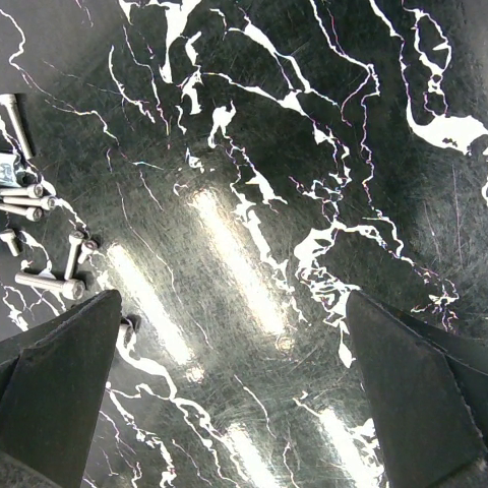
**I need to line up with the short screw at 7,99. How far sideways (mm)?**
left by 120 mm

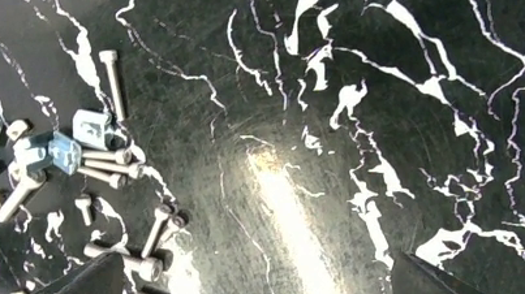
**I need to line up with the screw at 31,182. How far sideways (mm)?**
left by 127 mm

